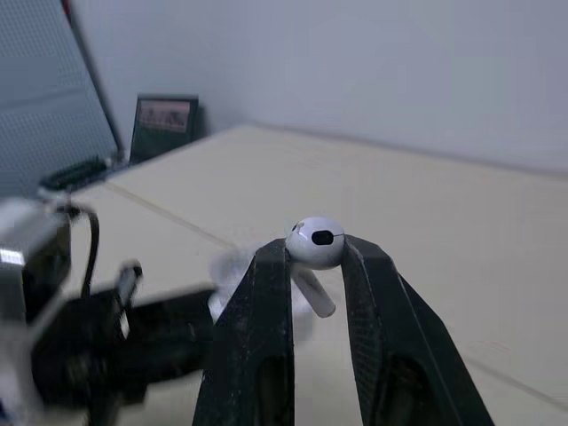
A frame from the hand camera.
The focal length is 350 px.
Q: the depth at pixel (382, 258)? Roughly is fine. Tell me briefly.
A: The camera is separated from pixel (382, 258) by 80 millimeters.
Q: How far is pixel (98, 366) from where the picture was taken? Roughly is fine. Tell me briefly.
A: The camera sees pixel (98, 366) at a depth of 157 millimeters.
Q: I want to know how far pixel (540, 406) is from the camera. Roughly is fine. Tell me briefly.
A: The distance from the camera to pixel (540, 406) is 246 millimeters.
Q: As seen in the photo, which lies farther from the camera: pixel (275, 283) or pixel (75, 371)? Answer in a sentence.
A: As for pixel (275, 283) and pixel (75, 371), the farther away is pixel (75, 371).
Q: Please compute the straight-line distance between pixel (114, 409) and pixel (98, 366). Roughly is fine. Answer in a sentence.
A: Measured point to point, pixel (114, 409) and pixel (98, 366) are 23 millimeters apart.
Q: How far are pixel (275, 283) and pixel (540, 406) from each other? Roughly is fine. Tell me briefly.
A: From pixel (275, 283) to pixel (540, 406) it is 283 millimeters.
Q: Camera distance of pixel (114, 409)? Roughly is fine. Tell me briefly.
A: Judging by eye, pixel (114, 409) is 162 millimeters from the camera.
